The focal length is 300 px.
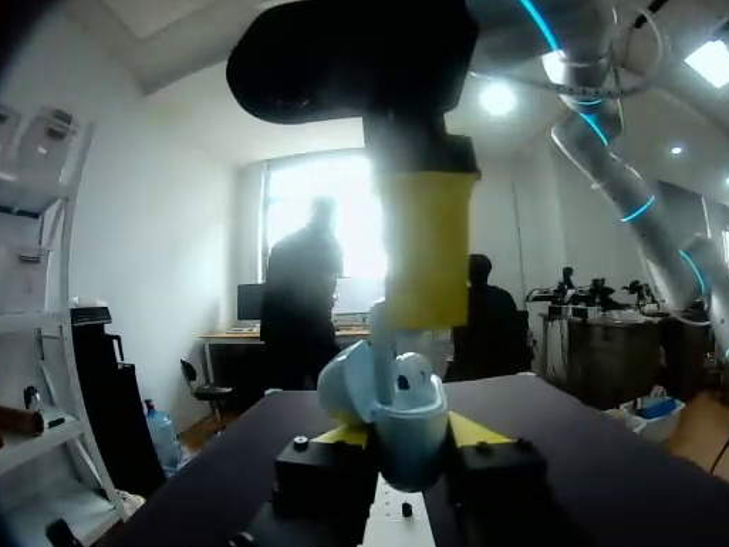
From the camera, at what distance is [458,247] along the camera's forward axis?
2.76 inches

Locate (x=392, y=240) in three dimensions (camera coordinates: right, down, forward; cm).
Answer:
(0.7, -0.8, 7.2)

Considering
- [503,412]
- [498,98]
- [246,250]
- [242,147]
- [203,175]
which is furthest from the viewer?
[246,250]

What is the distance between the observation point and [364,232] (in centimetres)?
293.1

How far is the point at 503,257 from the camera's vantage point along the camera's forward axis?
112.09 inches

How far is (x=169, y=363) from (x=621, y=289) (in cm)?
382.7

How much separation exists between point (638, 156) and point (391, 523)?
314.5 centimetres

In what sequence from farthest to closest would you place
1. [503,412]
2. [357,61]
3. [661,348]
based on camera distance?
[661,348]
[503,412]
[357,61]

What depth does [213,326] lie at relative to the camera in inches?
99.38

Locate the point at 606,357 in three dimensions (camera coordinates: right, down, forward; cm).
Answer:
(143.9, 48.1, 131.3)

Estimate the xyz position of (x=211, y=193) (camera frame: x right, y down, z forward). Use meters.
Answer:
(-1.491, -0.780, 2.544)

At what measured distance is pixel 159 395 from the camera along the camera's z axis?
1.682 m

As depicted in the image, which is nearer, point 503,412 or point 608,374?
point 503,412

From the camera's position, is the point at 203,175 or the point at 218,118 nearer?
the point at 218,118

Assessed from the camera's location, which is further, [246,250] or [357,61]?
[246,250]

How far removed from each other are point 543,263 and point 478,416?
287.2cm

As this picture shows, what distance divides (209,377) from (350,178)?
7.599 ft

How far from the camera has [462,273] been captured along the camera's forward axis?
7.2cm

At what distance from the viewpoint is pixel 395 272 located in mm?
73

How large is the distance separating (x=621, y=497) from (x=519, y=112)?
283.3cm

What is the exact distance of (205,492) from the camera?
0.260 meters

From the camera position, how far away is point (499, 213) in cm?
286.6

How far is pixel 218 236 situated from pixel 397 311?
301.0 centimetres
